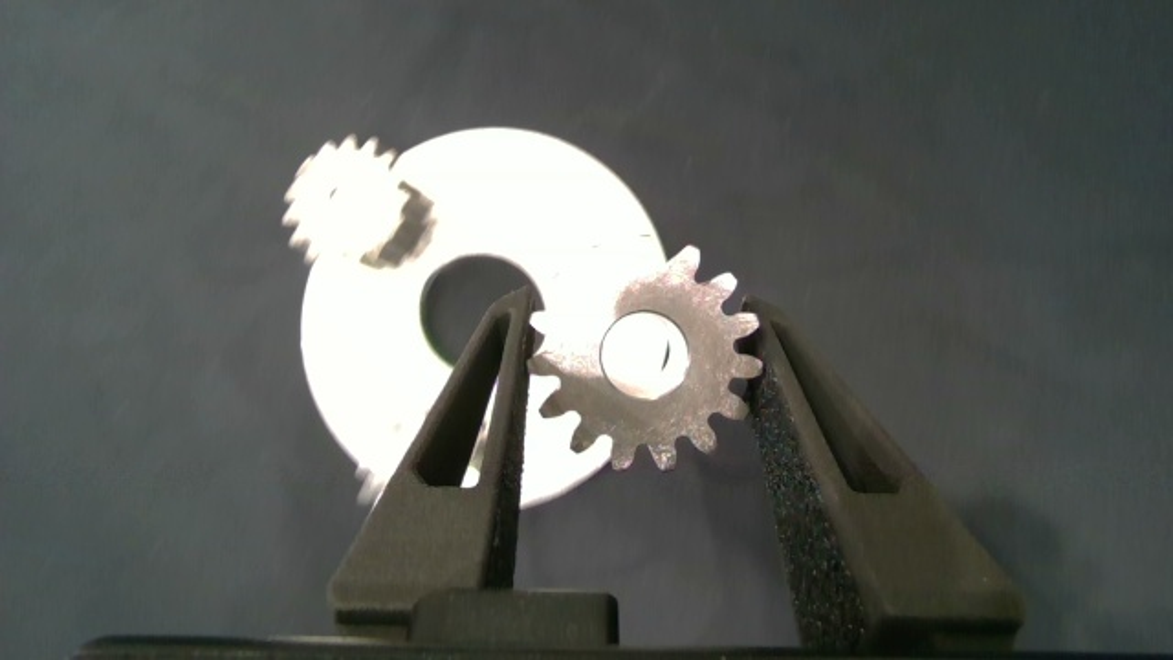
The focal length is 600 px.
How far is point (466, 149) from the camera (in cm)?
23.4
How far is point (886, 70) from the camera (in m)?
0.228
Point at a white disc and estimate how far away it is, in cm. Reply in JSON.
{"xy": [536, 208], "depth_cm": 23.0}
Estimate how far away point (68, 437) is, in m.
0.245
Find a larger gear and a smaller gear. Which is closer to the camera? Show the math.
Larger gear: pixel (642, 420), depth ≈ 10.6 cm
Smaller gear: pixel (343, 195), depth ≈ 20.3 cm
Comparison: 10.6 < 20.3
Closer to the camera: larger gear
